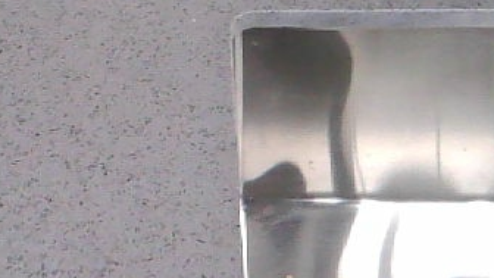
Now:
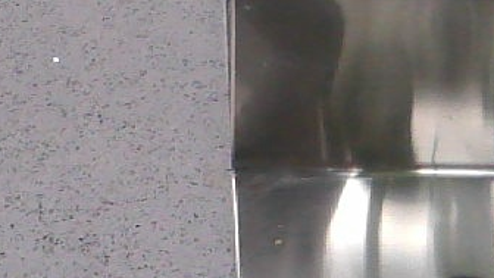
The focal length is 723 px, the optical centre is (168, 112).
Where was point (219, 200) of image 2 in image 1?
[229, 259]
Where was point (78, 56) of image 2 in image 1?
[82, 102]
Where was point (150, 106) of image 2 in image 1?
[156, 156]
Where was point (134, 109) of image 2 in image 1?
[139, 160]
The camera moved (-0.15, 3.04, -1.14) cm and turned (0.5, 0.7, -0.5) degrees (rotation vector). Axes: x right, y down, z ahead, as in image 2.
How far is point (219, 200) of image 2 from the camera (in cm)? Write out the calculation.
Same point in image 1: (229, 259)
Lens distortion: small
Without the rotation = (229, 259) rotated by (-0.5, -0.7, 0.5) degrees = (219, 266)
Disparity in y = 266 - 200 = 66 px
Pixels from centre = 266 - 112 = 154 px
Depth = (focal length × move down - pixels from centre × move ahead) / disparity = (723 × 3.04 - 154 × (-1.14)) / 66 = (2197.92 - (-175.56)) / 66 = 2373.48 / 66 = 36.0 cm
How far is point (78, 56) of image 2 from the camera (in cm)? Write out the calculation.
Same point in image 1: (82, 102)
Lens distortion: small
Without the rotation = (82, 102) rotated by (-0.5, -0.7, 0.5) degrees = (73, 108)
Disparity in y = 108 - 56 = 52 px
Pixels from centre = 108 - 112 = -4 px
Depth = (focal length × move down - pixels from centre × move ahead) / disparity = (723 × 3.04 - (-4) × (-1.14)) / 52 = (2197.92 - 4.56) / 52 = 2193.36 / 52 = 42.2 cm
